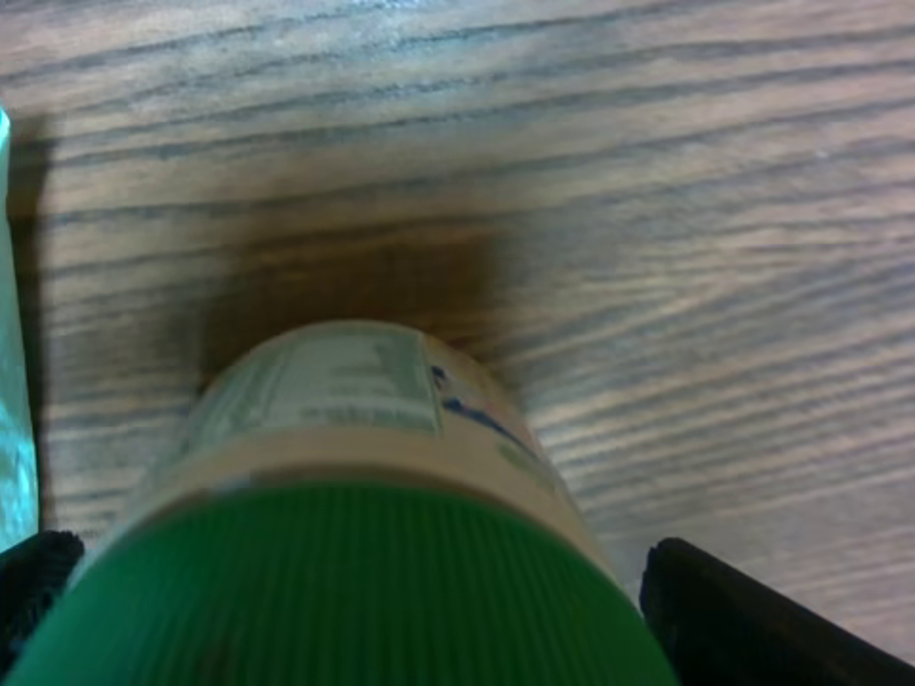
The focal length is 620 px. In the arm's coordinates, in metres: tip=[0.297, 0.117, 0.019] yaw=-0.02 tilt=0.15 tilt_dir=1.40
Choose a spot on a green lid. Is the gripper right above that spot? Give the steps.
Green lid: at (344, 582)
Spot straight below the gripper: (363, 478)
Offset right in the picture ≈ -0.003 m
Offset up in the picture ≈ 0.026 m, ignoring height (the point only appears below the landing spot because of the viewpoint)
Picture right, in the arm's axes = (cos(yaw), sin(yaw)) = (cos(-0.02), sin(-0.02)) = (1.000, -0.020)
Picture up, in the arm's axes = (-sin(yaw), cos(yaw)) = (0.020, 1.000)
Move = offset right × picture right + offset up × picture up = -0.003 × (1.000, -0.020) + 0.026 × (0.020, 1.000) = (-0.002, 0.026) m
New position = tip + move = (0.297, 0.117) + (-0.002, 0.026) = (0.295, 0.143) m
Distance to move = √((-0.002)² + 0.026²) = 0.026 m
Lined up (within 0.02 m)? 0.026 ≥ 0.02, so no
